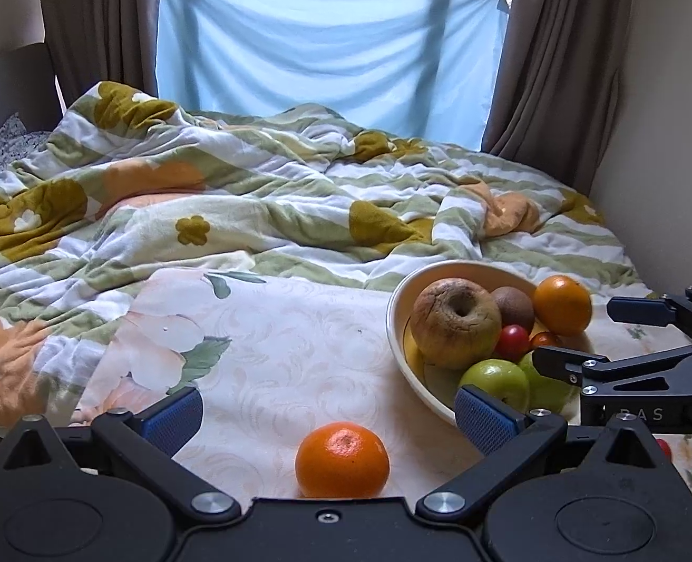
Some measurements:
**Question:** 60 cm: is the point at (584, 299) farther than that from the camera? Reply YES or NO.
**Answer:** NO

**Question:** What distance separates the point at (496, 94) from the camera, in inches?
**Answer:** 48.4 in

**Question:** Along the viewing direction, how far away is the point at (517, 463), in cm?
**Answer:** 7.1 cm

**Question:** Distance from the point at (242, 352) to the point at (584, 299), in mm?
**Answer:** 294 mm

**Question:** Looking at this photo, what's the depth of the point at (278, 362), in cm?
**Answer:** 30.0 cm

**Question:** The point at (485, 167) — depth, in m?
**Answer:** 1.138 m

